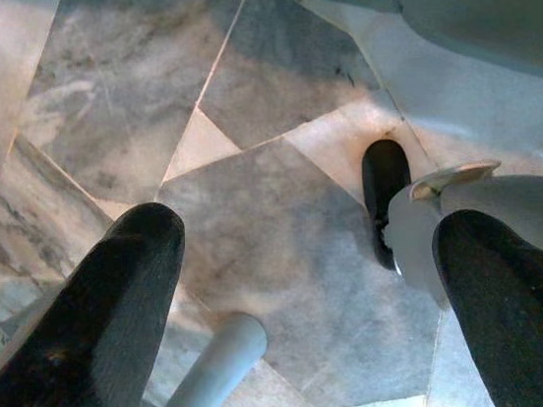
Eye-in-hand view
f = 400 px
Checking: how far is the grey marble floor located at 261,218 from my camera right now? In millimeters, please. 662
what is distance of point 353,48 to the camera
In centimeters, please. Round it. 58
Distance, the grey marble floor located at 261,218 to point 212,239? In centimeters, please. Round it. 10
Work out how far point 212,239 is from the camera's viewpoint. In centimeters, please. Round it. 69
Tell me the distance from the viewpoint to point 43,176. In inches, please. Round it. 30
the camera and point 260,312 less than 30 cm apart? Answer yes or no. No.
